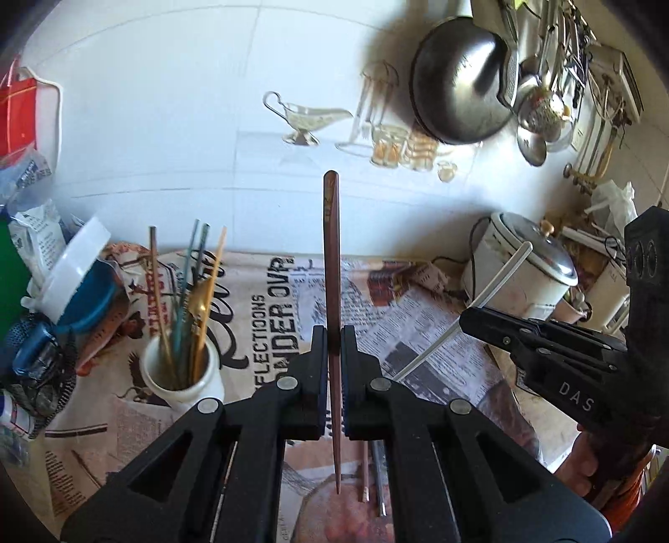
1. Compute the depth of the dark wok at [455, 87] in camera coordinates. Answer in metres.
Close to 0.268 metres.
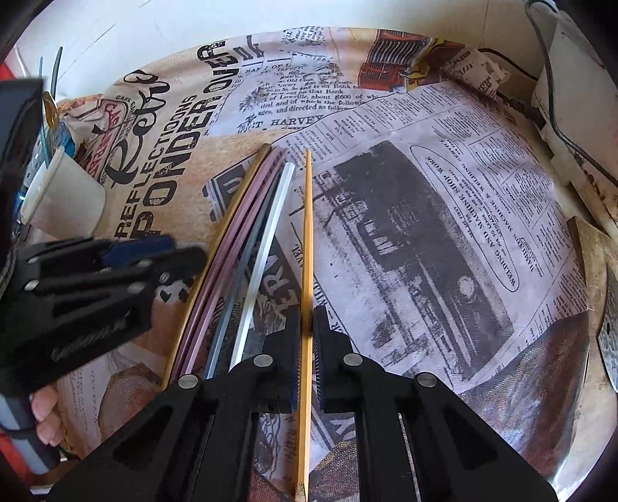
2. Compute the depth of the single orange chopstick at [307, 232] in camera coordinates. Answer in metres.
Close to 0.138 metres.
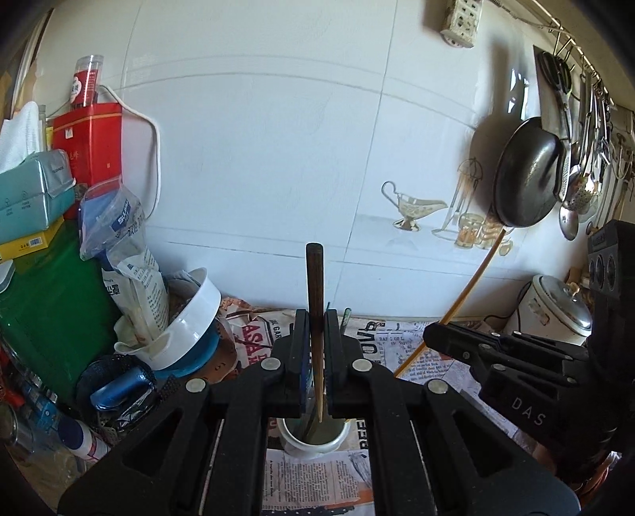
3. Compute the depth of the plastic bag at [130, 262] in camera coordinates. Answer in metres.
Close to 0.243 metres.
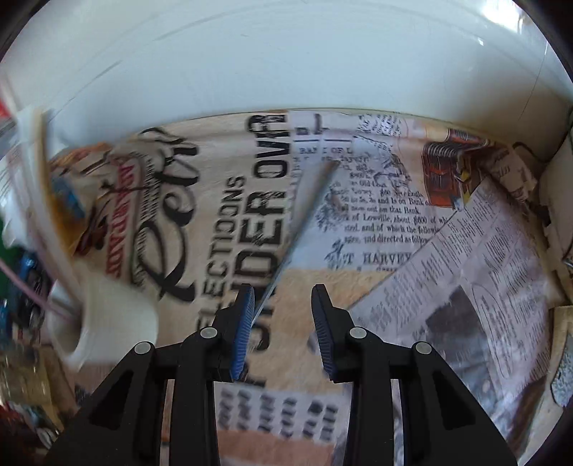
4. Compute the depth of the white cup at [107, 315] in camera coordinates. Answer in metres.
Close to 0.124 metres.
